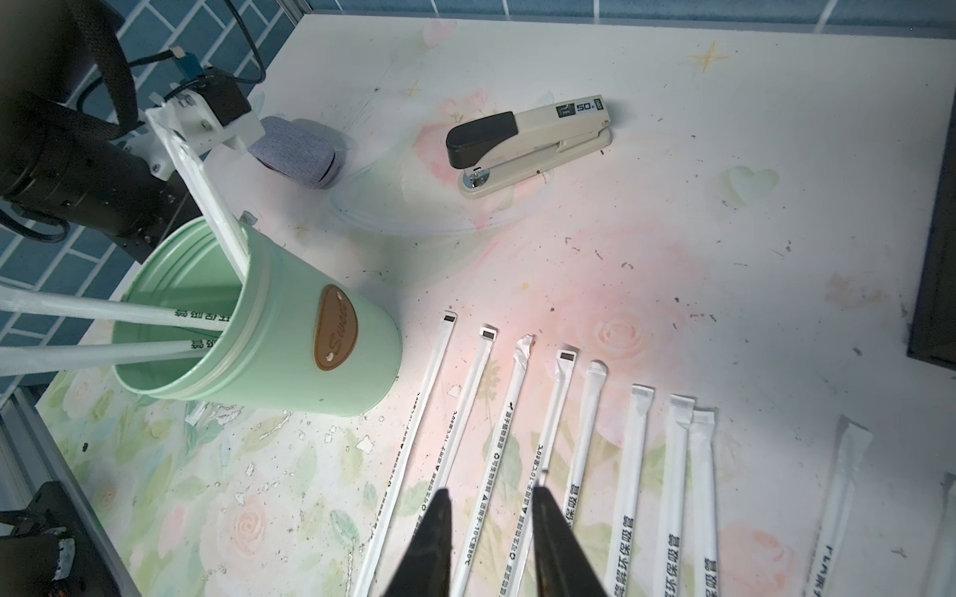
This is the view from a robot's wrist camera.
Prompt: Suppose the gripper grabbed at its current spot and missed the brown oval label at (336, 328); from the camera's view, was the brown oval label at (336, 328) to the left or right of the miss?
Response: Left

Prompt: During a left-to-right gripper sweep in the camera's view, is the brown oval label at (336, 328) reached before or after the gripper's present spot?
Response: Before

